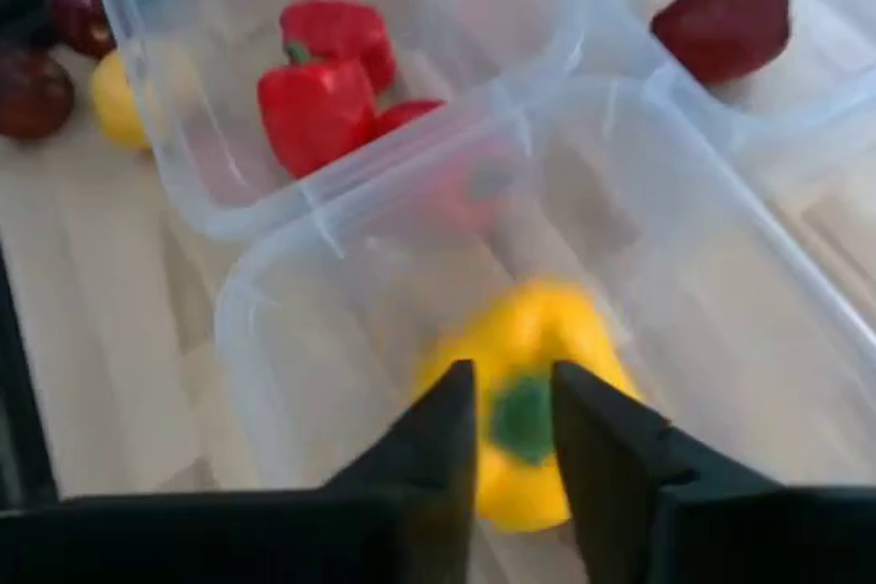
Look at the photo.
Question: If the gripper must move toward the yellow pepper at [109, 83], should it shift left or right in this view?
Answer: left

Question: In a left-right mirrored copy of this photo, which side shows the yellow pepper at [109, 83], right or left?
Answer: right

